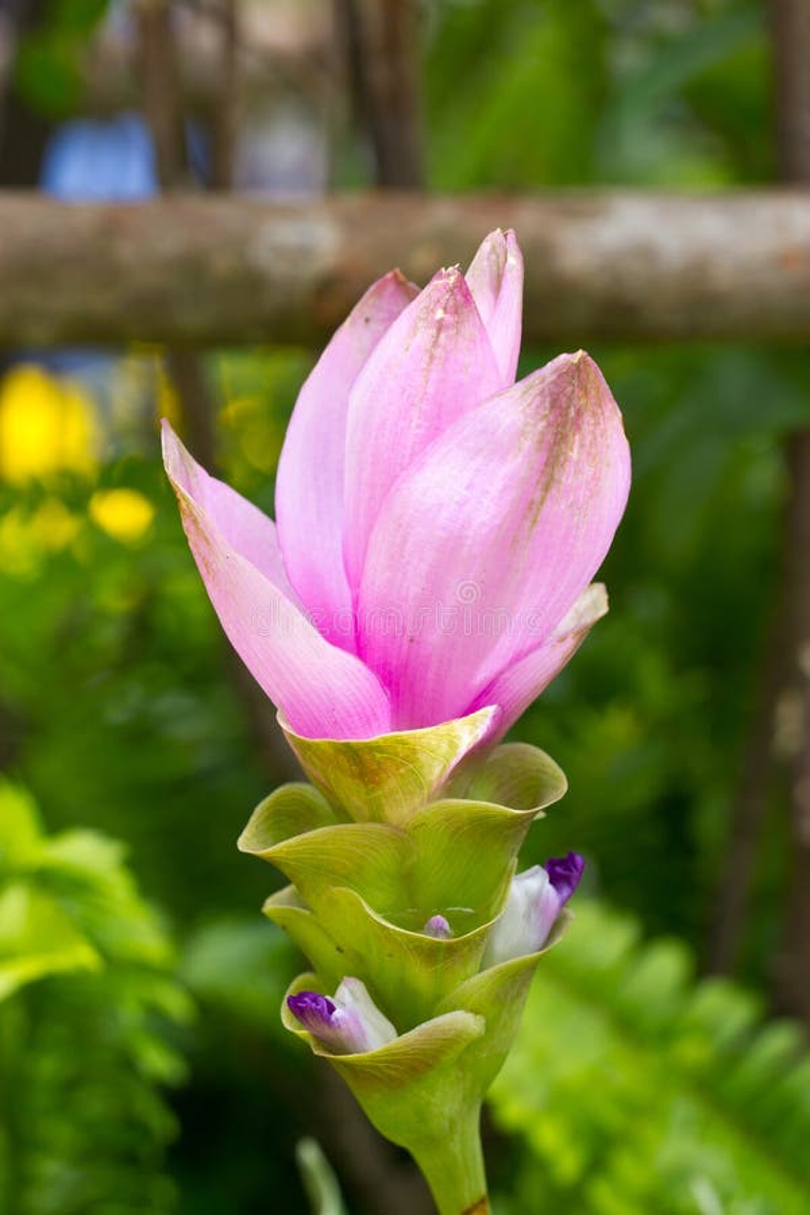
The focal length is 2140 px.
[INFO] true width of the siam tulip flower at (419, 516): 2.6 inches
[INFO] 3D dist the pink petal at (327, 462) to the small purple flower at (533, 907): 2.9 inches
[INFO] the siam tulip flower at (419, 516) depth estimate: 11.5 inches
